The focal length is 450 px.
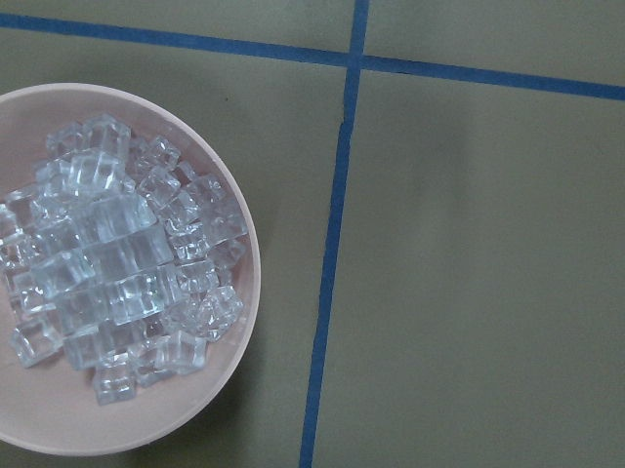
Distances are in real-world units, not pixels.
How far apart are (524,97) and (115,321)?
322 mm

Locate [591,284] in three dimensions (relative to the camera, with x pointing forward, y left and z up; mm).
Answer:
(340, -209, -39)

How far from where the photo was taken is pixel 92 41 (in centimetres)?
32.8

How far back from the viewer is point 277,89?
0.330m

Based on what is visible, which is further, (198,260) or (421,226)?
(421,226)

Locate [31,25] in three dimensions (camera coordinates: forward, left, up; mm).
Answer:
(328, 206, 151)

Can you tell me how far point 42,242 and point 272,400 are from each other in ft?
0.642

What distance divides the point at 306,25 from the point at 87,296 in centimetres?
23.8

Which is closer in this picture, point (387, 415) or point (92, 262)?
point (92, 262)

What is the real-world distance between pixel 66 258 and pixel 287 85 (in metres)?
0.189

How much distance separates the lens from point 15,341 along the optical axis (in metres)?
0.295

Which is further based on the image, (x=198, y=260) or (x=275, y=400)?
(x=275, y=400)

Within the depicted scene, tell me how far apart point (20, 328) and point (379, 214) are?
0.843 feet

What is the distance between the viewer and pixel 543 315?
342mm

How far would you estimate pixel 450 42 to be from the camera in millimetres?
327

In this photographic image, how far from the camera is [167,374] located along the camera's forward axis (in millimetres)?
295

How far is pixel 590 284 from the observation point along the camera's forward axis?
0.340 metres

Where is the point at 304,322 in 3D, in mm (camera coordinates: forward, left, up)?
(342, 7, -68)

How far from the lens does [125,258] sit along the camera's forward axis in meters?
0.278

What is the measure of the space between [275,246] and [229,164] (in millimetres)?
70

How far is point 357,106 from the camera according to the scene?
0.331 metres
